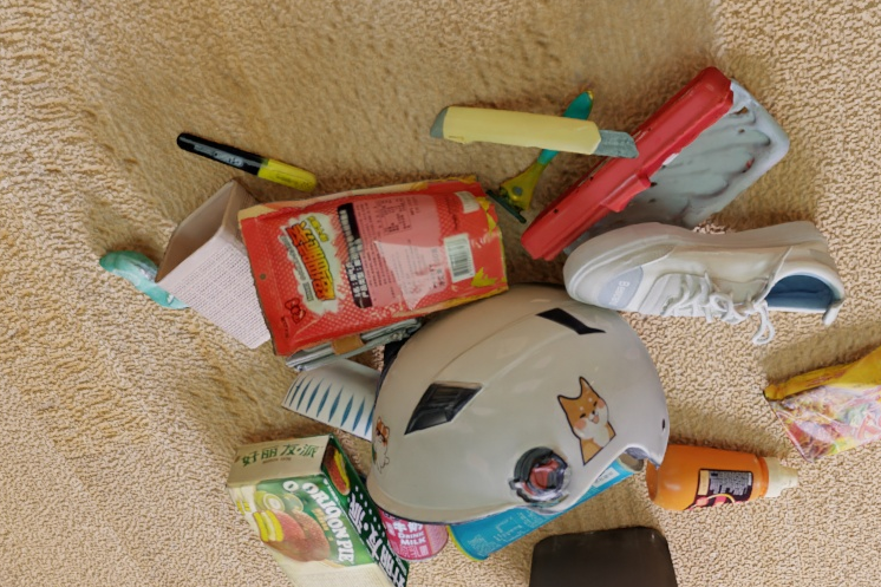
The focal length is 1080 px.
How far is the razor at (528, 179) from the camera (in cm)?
89.2
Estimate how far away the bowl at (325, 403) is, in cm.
104.3
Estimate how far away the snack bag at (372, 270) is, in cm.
89.9
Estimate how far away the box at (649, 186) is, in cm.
86.5
